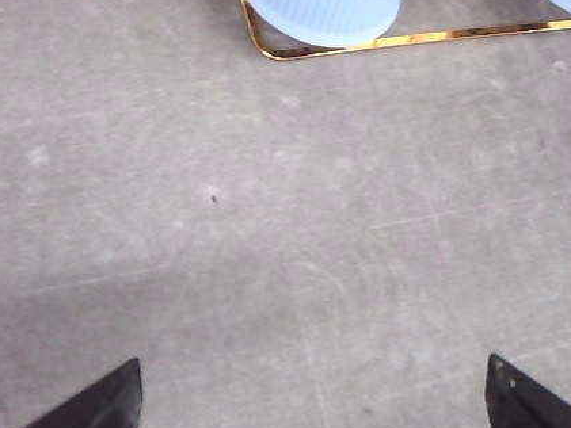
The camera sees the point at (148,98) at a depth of 31.2 centimeters.
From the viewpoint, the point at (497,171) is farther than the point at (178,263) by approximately 5.4 centimeters.
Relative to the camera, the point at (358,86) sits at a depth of 34.1 centimeters.
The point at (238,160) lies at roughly 31.0 centimeters from the camera.
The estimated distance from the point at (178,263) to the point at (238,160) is 6.1 centimeters.
